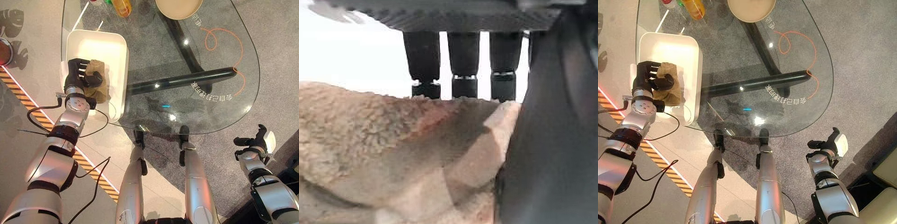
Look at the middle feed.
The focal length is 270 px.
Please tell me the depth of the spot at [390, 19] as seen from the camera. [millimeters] ~81mm.
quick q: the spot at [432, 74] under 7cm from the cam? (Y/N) N.
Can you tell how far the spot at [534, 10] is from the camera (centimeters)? ~6.0cm.
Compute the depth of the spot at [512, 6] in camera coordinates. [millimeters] ~58mm.
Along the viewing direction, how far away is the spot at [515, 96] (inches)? ~5.9in.
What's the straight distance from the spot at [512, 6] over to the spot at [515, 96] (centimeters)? ~9.6cm.
